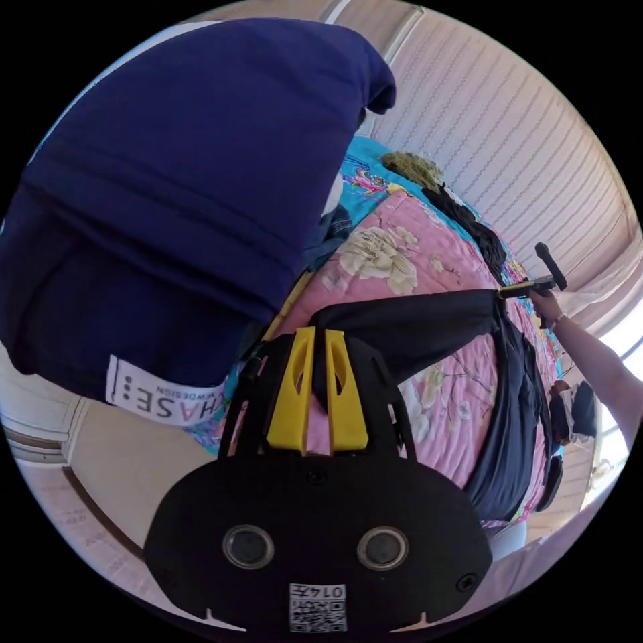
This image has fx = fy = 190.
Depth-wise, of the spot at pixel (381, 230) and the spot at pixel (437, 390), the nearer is the spot at pixel (437, 390).
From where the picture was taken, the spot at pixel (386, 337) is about 0.249 metres away.
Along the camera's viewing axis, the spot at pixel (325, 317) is 0.238 metres out.
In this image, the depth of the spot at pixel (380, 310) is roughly 0.259 metres.
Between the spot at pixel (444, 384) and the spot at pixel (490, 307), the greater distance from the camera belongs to the spot at pixel (490, 307).
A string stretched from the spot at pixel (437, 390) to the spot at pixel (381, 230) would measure 0.357 metres.
